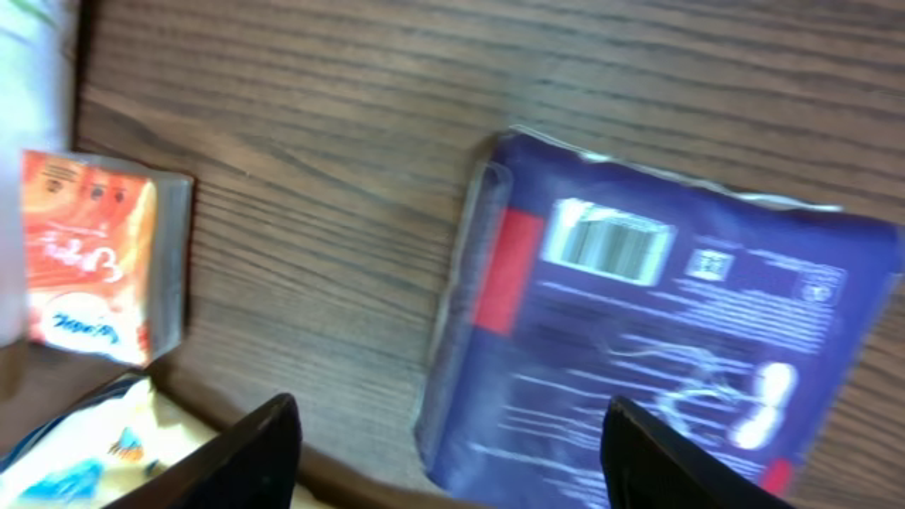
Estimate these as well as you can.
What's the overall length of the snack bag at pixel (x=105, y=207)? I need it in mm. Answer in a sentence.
It measures roughly 75 millimetres.
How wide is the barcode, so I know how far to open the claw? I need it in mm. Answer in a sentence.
I'd estimate 19 millimetres.
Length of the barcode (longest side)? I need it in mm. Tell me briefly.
Looks like 34 millimetres.
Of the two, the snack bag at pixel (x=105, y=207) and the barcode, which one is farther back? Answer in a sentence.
The snack bag is the farther one.
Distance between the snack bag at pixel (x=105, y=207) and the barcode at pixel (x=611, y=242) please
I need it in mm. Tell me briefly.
172 millimetres
